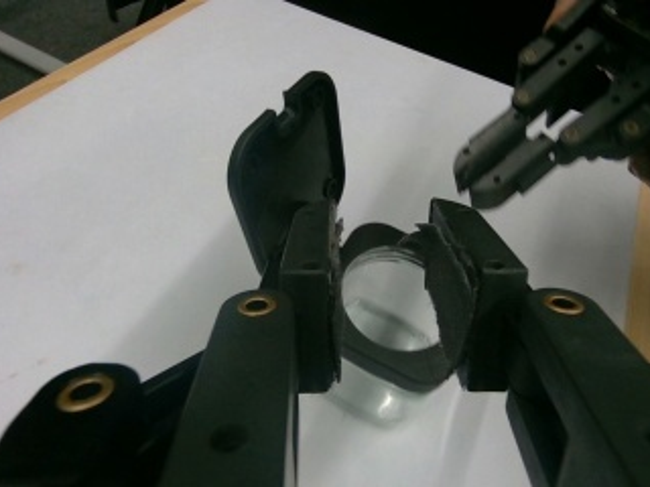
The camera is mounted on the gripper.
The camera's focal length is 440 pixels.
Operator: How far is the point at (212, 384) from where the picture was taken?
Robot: Approximately 0.060 metres.
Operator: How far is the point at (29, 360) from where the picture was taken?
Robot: Approximately 0.259 metres.
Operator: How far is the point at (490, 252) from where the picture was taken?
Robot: Approximately 0.083 metres.
